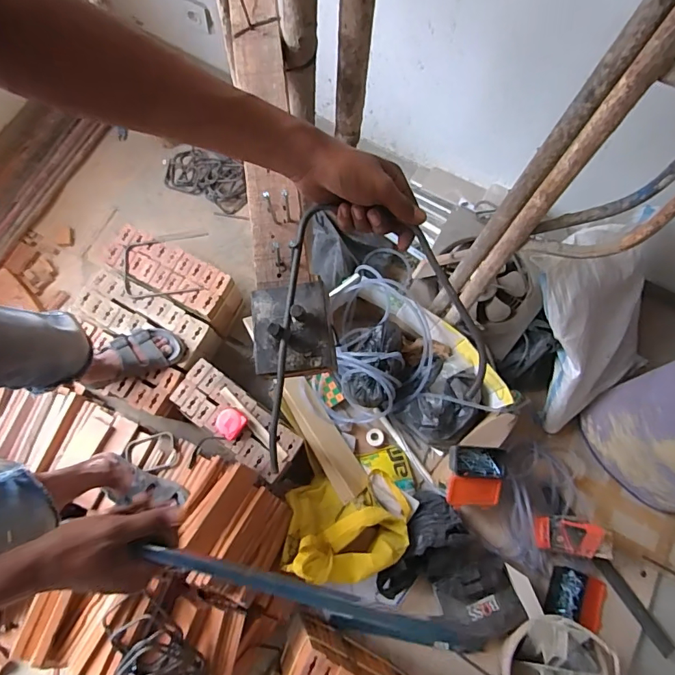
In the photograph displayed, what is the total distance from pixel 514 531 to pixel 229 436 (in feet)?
2.883

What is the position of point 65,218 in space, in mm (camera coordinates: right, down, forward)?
(-911, -397, 1515)

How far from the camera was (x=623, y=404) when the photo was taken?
1206mm

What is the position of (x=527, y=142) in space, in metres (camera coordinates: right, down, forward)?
(0.534, -0.548, 1.270)

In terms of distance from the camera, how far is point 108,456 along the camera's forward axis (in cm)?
110.2

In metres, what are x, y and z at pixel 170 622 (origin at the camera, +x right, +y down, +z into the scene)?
(-0.360, 0.614, 0.977)

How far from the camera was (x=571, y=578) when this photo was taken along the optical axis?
1267mm

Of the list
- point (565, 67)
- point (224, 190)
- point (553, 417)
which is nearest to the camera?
point (565, 67)

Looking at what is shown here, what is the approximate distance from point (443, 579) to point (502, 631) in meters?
0.181

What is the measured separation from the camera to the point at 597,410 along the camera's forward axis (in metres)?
1.298

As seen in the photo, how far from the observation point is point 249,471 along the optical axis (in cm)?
107.1

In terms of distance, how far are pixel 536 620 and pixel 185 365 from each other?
1086 mm

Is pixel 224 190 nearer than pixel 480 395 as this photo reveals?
No

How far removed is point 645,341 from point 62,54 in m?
1.629

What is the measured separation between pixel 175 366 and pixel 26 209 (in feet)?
2.775

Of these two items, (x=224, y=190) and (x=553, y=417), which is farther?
(x=224, y=190)

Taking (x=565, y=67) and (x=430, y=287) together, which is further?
(x=430, y=287)

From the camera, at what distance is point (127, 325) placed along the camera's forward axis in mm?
1197

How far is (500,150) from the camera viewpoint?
132.2 centimetres

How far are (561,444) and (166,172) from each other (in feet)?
5.101

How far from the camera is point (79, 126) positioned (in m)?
1.538

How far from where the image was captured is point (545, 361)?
1.282 m

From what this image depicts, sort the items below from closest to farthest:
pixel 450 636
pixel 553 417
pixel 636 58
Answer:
pixel 636 58
pixel 450 636
pixel 553 417
